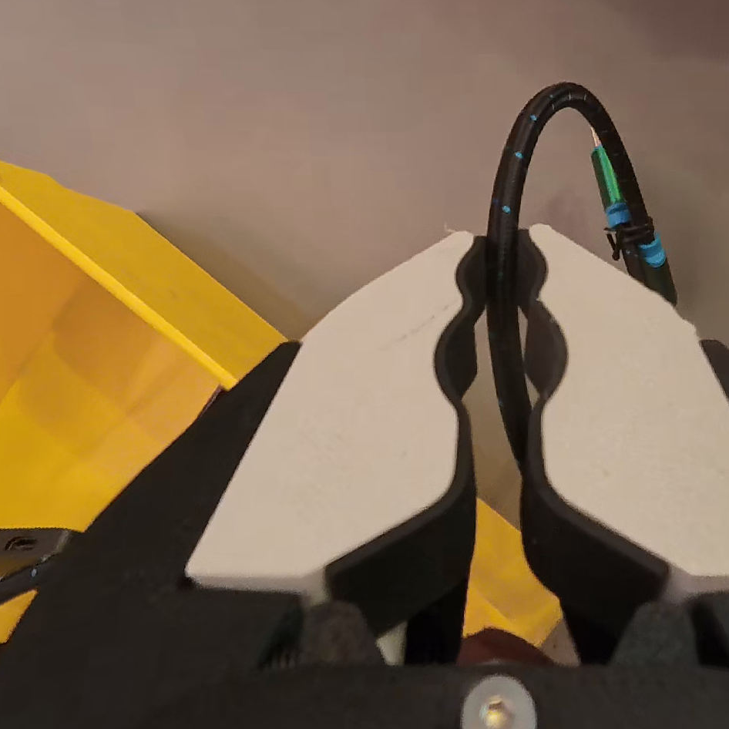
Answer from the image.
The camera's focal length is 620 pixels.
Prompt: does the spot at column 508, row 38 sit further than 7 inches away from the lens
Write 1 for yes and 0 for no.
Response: 1

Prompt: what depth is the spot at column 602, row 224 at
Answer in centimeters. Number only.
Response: 26.2

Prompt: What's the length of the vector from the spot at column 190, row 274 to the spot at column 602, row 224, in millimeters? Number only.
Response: 193

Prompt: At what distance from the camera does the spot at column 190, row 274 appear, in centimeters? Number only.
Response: 31.3

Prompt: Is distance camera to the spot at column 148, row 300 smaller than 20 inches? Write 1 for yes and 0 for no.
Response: 1

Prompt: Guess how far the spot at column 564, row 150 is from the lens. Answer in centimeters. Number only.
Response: 26.5

